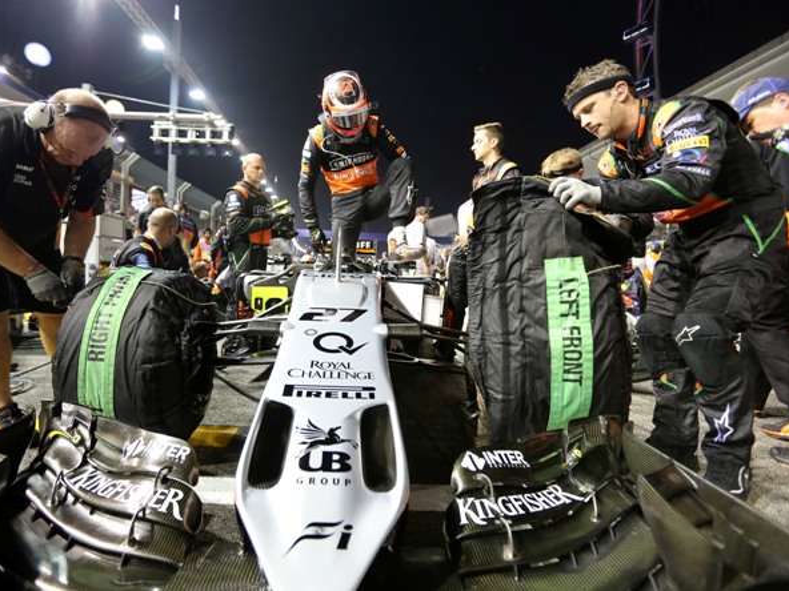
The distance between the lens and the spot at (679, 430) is 140cm.
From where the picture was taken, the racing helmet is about 206cm away.
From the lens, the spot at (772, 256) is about 124cm away.
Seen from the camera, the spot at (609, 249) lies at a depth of 123cm.
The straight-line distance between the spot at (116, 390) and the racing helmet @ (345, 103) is 142cm.
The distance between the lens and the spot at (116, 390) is 115cm.
